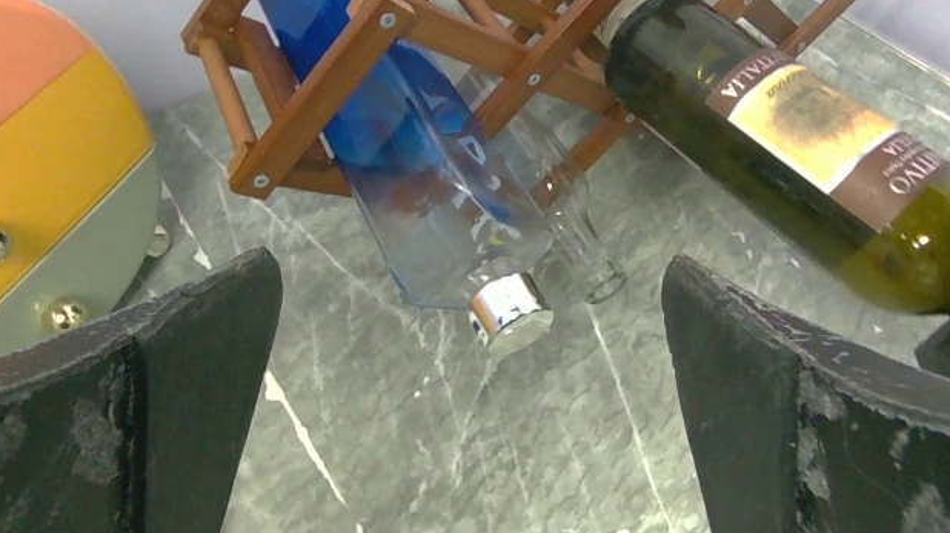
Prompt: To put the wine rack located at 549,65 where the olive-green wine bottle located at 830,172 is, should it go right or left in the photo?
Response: right

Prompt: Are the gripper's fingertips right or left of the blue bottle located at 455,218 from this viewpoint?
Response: right

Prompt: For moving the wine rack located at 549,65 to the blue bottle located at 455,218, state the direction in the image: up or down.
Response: down

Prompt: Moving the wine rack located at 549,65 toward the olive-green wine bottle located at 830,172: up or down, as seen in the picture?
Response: down

